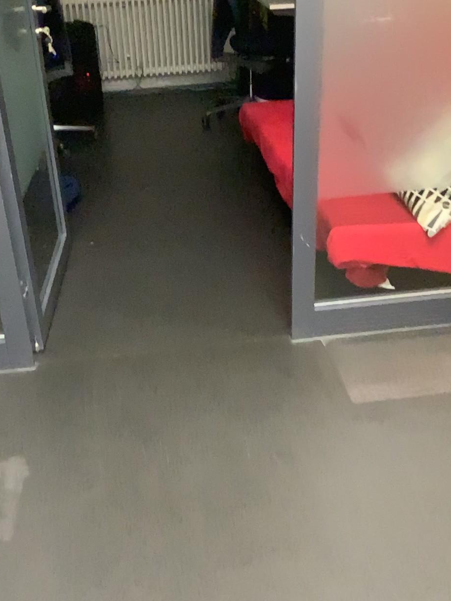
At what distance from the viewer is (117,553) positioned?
1884mm

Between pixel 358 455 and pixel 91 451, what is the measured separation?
76 cm

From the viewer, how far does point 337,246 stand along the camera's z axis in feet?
8.89

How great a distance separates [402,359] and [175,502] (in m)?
0.97

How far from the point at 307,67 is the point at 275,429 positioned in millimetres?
1087

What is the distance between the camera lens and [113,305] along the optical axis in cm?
302

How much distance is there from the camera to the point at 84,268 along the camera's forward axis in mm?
3315

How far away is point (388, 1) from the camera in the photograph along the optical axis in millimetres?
2251

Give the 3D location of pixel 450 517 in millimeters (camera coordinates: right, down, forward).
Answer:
(563, 543, 1950)

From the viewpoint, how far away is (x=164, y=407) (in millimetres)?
2423

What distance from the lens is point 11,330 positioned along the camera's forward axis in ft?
8.30

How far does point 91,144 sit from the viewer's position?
4895 mm

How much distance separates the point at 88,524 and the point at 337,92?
1436 millimetres

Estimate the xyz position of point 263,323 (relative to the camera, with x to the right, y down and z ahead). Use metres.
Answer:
(0.14, 0.08, 2.85)

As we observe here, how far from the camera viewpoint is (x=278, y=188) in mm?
3503

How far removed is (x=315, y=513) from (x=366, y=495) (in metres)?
0.15

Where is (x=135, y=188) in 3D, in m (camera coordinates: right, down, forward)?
(-0.49, -0.61, 4.22)
